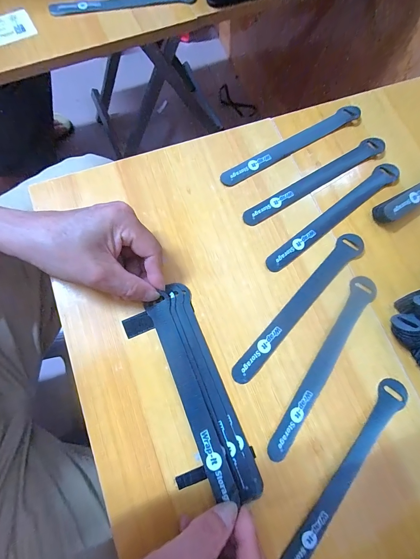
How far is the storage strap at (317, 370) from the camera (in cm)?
26.3
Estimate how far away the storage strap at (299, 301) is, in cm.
27.8
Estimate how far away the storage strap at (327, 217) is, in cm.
30.5
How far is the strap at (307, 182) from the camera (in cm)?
31.6
